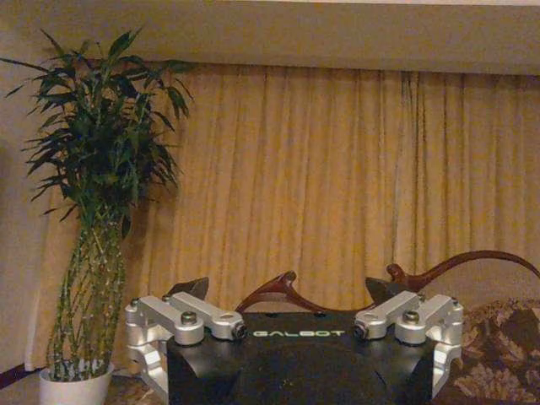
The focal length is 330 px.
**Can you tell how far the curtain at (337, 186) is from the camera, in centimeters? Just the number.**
235.7

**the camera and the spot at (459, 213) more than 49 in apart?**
yes

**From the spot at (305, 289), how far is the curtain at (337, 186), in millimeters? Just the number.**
758

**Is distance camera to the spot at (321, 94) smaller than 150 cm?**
no

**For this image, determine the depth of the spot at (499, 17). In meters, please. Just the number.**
1.691

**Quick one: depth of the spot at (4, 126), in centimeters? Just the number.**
204.5

